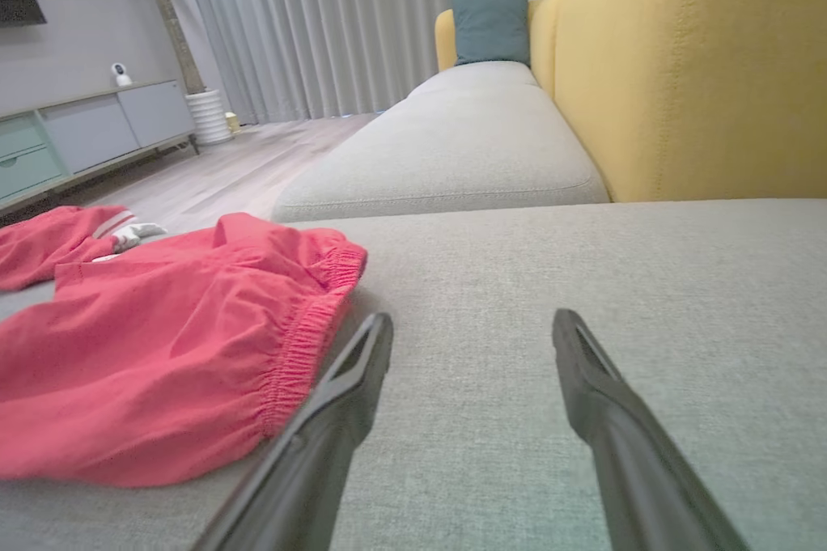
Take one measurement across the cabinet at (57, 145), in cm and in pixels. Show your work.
Physical size ≈ 38.0 cm
Edges: (41, 106), (73, 185)
Apparent size = sqrt((73 - 41)^2 + (185 - 106)^2) = 85 px
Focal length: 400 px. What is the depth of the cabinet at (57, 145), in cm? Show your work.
Distance from the camera = focal length * physical size / apparent size = 400 * 38.0 / 85 = 178.8 cm
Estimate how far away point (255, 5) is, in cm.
320.1
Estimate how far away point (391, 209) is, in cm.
61.4
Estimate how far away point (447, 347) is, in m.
0.231
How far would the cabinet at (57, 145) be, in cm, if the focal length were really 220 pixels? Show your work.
Distance from the camera = focal length * physical size / apparent size = 220 * 38.0 / 85 = 98.4 cm
